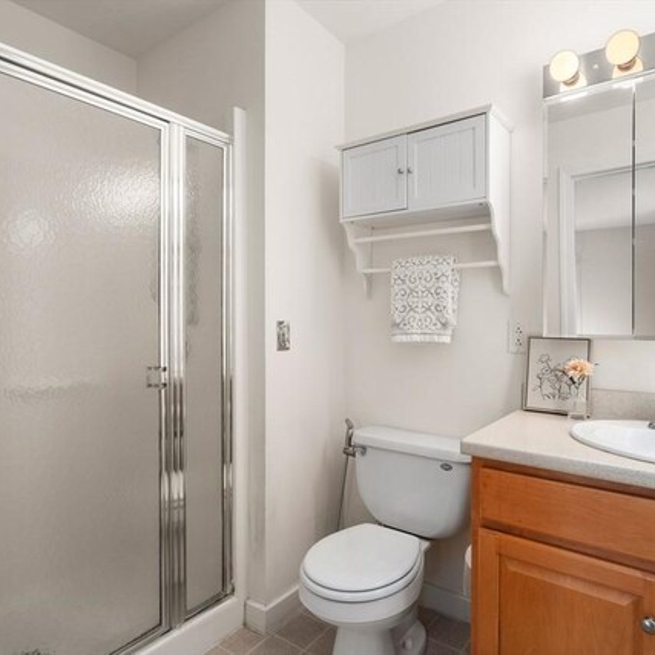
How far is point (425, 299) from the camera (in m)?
1.806
